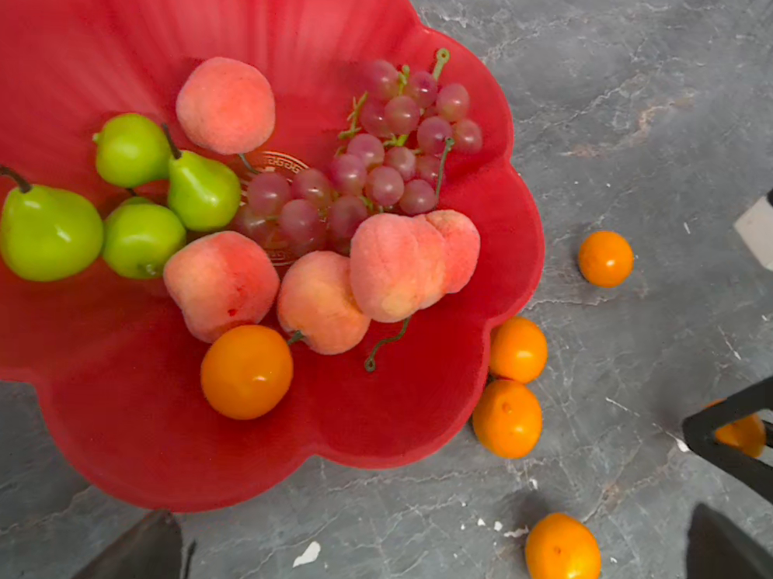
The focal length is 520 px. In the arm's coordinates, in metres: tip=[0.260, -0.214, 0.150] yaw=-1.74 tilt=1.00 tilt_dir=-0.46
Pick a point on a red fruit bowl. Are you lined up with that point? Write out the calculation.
Red fruit bowl: pixel (34, 3)
Going straight down, the gripper lands at: (286, 527)
Gap right in the image ≈ -0.129 m
Gap up in the image ≈ 0.177 m
Image right, in the arm's axes = (cos(yaw), sin(yaw)) = (cos(-1.74), sin(-1.74)) = (-0.168, -0.986)
Image up, in the arm's axes = (-sin(yaw), cos(yaw)) = (0.986, -0.168)
Move = gap right × image right + gap up × image up = -0.129 × (-0.168, -0.986) + 0.177 × (0.986, -0.168) = (0.196, 0.097) m
Target = tip + move = (0.260, -0.214) + (0.196, 0.097) = (0.456, -0.117) m
Length of the move = √(0.196² + 0.097²) = 0.219 m
Lined up (within 0.02 m)? 0.219 ≥ 0.02, so no
